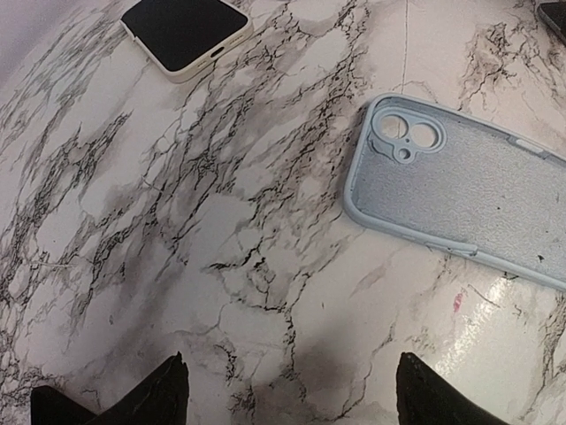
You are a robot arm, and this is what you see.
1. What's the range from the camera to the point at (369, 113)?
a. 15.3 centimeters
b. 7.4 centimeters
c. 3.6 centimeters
a. 15.3 centimeters
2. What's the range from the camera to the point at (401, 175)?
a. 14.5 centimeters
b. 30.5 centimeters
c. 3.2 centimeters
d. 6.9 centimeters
a. 14.5 centimeters
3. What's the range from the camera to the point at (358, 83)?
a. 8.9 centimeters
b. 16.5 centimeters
b. 16.5 centimeters
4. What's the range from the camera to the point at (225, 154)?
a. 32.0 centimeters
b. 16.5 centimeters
b. 16.5 centimeters
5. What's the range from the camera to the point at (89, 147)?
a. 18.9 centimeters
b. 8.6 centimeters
a. 18.9 centimeters
